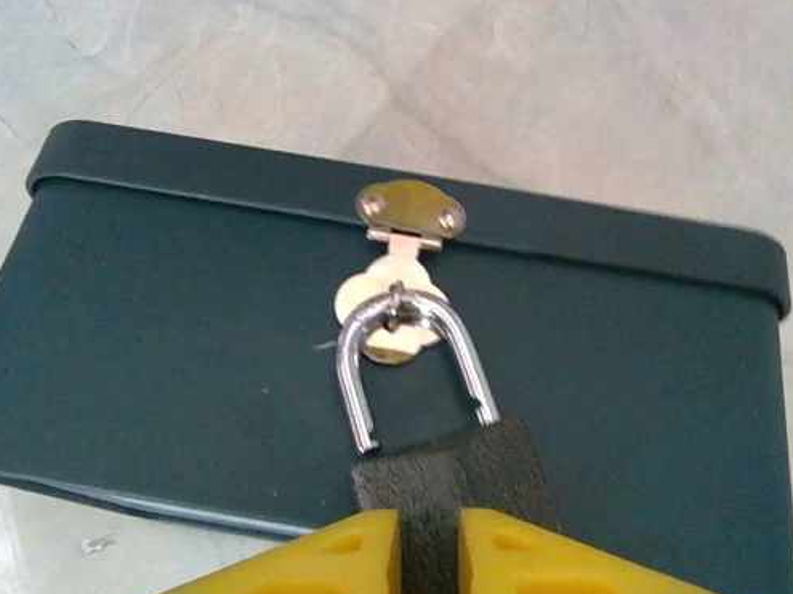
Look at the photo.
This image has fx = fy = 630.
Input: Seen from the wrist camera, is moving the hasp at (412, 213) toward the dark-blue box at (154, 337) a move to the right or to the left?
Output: left
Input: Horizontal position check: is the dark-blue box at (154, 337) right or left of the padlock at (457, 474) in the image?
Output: left
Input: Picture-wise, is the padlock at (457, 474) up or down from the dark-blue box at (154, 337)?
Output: down
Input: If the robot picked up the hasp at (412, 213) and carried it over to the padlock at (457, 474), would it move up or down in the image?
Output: down
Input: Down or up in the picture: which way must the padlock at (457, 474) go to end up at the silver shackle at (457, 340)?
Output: up
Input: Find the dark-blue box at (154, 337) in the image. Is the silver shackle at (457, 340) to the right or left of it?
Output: right
